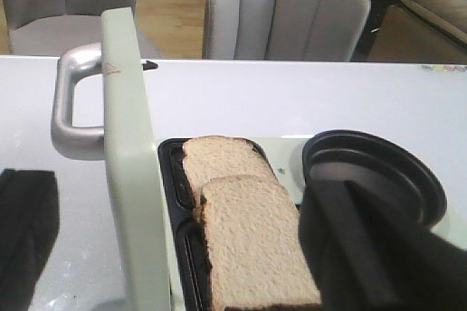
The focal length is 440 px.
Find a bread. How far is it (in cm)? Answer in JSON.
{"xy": [260, 273], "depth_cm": 39.4}
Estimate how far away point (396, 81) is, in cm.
89.8
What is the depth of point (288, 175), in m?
0.531
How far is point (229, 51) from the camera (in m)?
1.328
